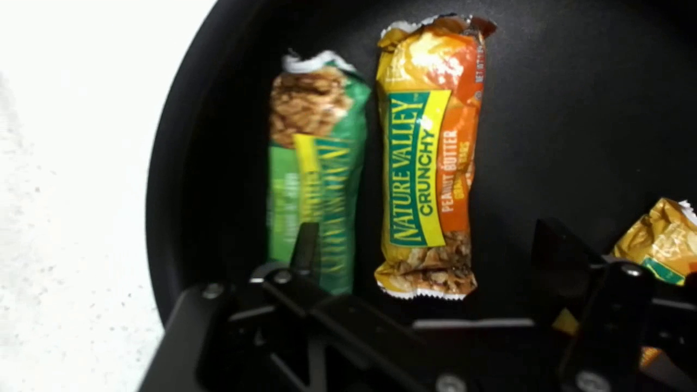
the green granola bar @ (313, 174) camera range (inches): 6.7
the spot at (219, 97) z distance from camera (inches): 5.7
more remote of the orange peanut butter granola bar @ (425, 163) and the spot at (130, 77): spot at (130, 77)
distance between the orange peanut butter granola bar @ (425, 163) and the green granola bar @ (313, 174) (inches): 1.9
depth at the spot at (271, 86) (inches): 6.7
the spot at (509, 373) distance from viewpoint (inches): 3.1
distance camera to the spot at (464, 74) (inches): 6.1
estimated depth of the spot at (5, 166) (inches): 8.1
